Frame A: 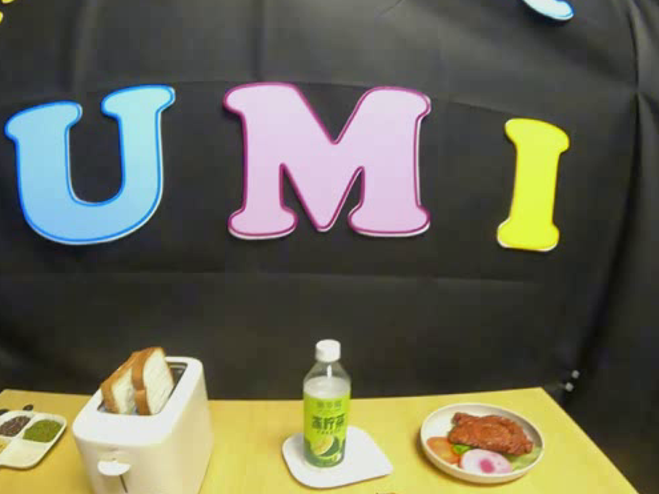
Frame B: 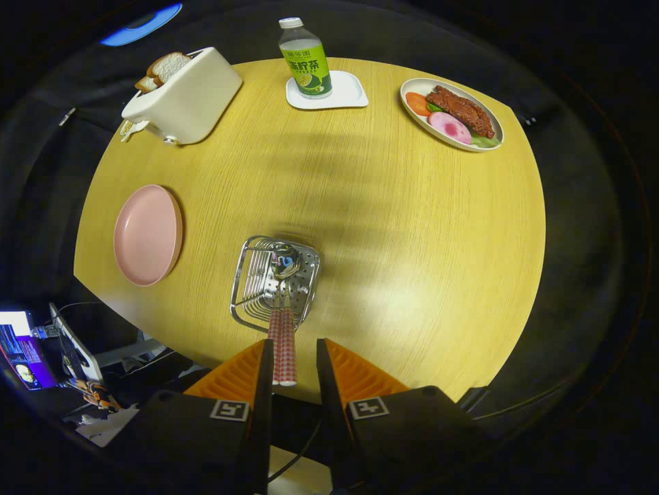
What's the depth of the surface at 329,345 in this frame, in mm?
127 mm
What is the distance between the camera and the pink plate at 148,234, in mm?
324 mm
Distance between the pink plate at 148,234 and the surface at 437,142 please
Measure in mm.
546 mm
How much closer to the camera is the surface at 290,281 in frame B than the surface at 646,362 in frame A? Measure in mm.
456 mm
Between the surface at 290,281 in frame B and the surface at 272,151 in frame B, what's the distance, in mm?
232 mm
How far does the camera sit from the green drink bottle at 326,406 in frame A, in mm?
510 mm
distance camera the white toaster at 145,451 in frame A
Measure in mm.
379 mm
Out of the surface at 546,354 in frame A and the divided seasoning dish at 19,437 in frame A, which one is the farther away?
the surface at 546,354 in frame A
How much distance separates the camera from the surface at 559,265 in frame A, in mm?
839 mm
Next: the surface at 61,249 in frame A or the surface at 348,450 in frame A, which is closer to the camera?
the surface at 348,450 in frame A
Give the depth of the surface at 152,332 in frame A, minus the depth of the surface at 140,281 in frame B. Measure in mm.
457 mm
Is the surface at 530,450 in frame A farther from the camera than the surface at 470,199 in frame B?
yes
